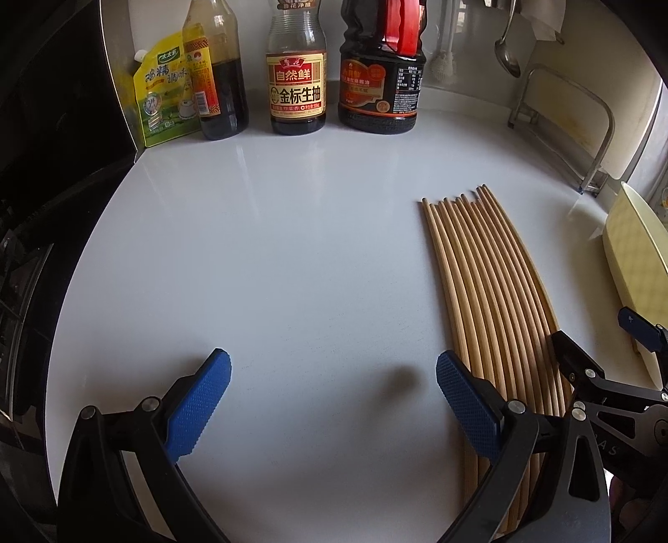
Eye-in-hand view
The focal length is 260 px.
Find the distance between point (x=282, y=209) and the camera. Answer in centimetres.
18.1 centimetres or so.
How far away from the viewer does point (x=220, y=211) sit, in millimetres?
Looks like 182 millimetres.
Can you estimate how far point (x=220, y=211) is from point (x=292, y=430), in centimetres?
About 16.3 centimetres, straight-line.
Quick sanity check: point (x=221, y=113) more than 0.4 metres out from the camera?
no
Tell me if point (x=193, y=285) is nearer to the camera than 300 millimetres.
yes
